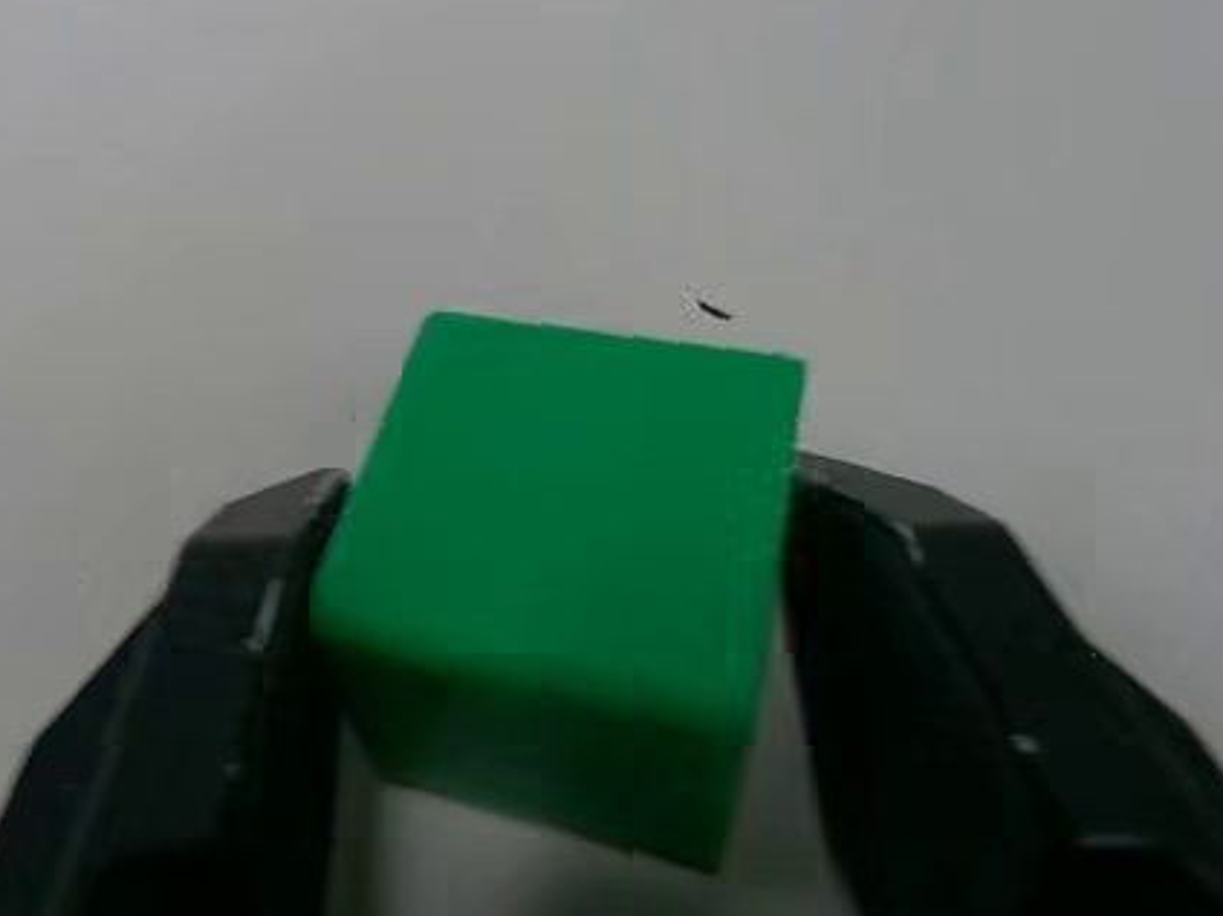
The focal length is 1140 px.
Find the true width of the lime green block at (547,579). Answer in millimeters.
29 millimeters
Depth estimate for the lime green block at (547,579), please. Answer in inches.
2.9 inches
